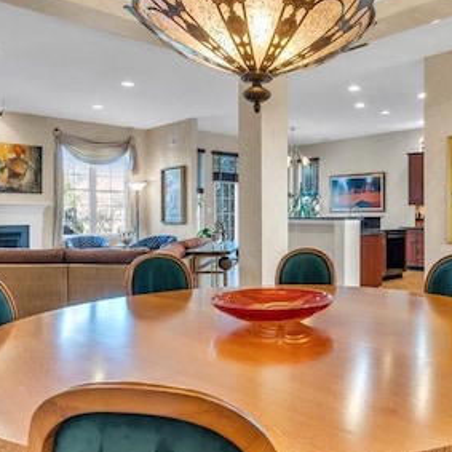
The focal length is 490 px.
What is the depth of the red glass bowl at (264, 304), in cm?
154.5
